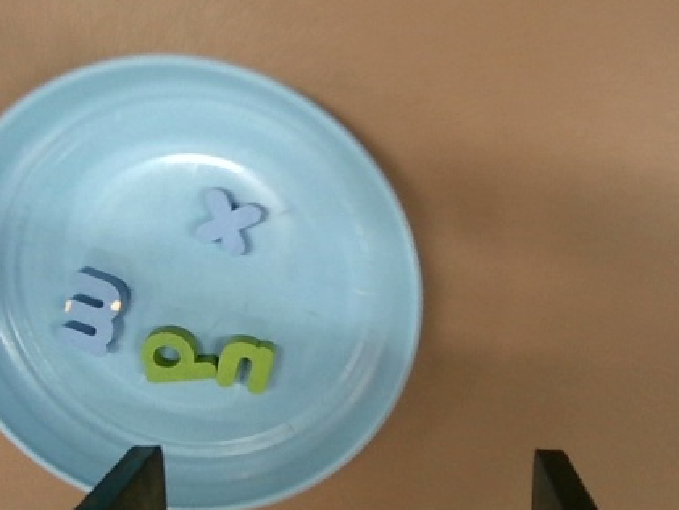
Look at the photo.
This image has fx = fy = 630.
The distance between the lens and the surface at (257, 236) is 281 millimetres.
The distance from the camera to the surface at (4, 284) is 286 millimetres.
The range from the camera to the surface at (489, 212) is 279 millimetres.
The surface at (176, 509) is at a depth of 289 millimetres.
